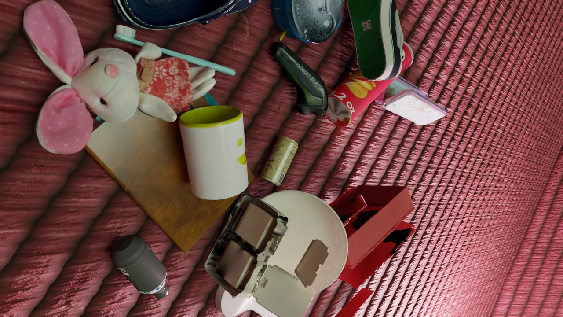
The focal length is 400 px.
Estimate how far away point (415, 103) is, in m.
0.892
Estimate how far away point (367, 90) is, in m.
0.756
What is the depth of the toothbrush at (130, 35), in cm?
52.9
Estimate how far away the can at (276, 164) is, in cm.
68.9
